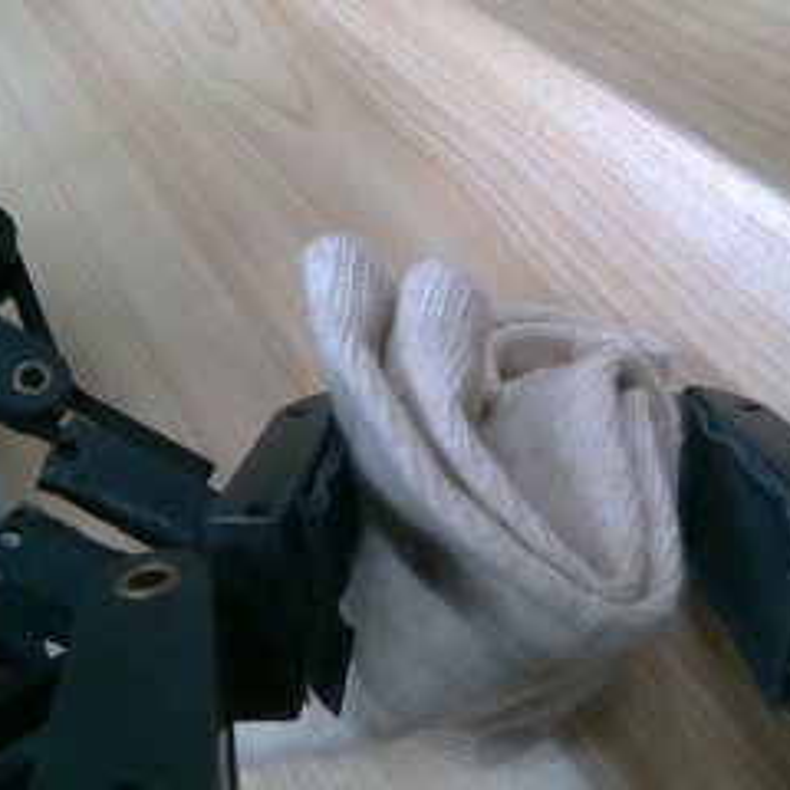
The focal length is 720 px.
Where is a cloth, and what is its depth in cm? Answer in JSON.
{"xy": [508, 416], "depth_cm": 8.4}
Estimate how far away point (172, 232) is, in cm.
18.3
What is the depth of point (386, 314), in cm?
8.5
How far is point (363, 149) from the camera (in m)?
0.162
